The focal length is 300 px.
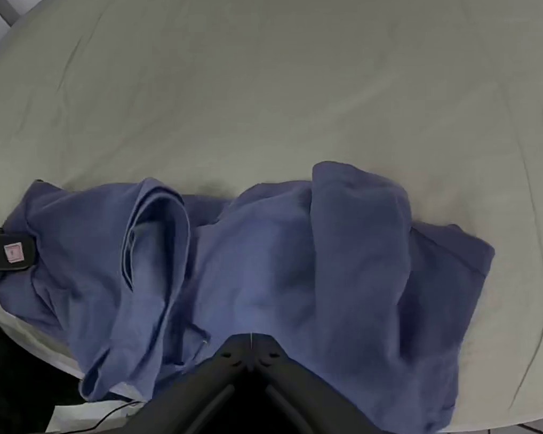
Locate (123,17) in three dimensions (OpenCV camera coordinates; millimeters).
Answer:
(-276, -375, 443)

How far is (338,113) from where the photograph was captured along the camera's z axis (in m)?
0.257

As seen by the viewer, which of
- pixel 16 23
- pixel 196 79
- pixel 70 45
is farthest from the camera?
pixel 16 23

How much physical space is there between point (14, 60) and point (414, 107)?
3.142ft

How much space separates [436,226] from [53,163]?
42.7 cm

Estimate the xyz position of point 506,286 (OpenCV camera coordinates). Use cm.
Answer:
(17.1, 5.2, 17.5)

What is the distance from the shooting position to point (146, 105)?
0.319 m

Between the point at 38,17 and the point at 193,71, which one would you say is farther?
the point at 38,17

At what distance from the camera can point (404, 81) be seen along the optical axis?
25.5 cm

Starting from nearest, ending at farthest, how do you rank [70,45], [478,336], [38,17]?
[478,336] < [70,45] < [38,17]

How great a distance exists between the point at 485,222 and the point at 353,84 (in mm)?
170

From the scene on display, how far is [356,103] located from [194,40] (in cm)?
24.0

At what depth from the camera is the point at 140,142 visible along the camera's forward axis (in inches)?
11.75

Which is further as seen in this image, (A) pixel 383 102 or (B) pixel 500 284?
(A) pixel 383 102

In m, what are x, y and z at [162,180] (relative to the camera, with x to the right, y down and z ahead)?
(-0.102, -0.034, 0.271)

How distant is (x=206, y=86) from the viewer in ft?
1.008

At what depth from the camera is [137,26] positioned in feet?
1.347

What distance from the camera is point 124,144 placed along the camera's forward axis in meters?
0.303

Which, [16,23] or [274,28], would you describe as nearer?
[274,28]

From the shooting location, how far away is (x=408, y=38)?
27.4cm

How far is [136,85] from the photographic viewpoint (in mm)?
339

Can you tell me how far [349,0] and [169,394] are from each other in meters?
0.430

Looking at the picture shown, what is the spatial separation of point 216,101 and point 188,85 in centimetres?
5.2
